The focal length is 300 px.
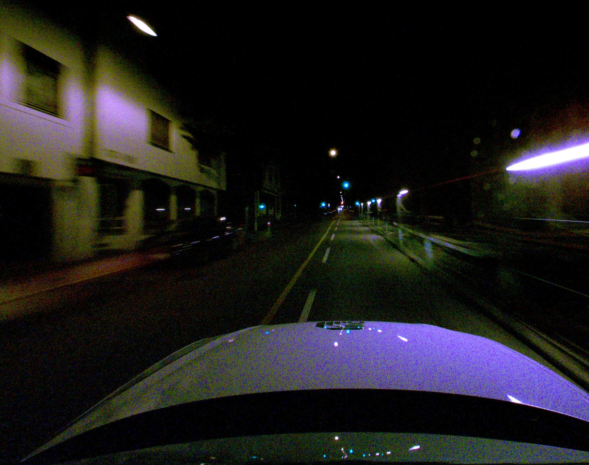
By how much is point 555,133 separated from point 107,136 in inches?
835

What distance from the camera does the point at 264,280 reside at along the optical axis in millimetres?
6812

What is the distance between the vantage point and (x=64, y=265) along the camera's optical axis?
942cm

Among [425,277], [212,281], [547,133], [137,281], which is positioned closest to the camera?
[425,277]

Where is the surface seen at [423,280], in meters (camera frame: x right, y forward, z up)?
(2.82, 6.27, -1.03)

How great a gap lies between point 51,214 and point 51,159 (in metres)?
1.54

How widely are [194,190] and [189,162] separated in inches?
78.2

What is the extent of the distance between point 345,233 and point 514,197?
1260 cm

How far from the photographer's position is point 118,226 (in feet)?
43.4

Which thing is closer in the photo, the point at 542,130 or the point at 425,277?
the point at 425,277

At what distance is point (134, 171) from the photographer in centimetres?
1283

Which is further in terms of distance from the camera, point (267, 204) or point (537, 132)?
point (267, 204)

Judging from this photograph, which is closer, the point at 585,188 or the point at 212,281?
the point at 212,281

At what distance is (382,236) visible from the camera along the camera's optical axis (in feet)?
50.8

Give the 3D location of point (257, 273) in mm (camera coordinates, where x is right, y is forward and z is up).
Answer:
(-843, 7750, -979)

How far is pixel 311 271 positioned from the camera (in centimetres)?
747

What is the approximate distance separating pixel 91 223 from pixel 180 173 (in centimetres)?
505

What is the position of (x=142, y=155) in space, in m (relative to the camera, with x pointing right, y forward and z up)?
(-5.81, 12.43, 3.00)

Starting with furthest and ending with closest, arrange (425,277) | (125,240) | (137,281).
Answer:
(125,240) > (137,281) > (425,277)

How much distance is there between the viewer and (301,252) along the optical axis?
11.0m

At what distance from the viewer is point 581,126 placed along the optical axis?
12735 mm

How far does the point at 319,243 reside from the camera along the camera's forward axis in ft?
43.9

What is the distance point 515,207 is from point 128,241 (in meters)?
22.8
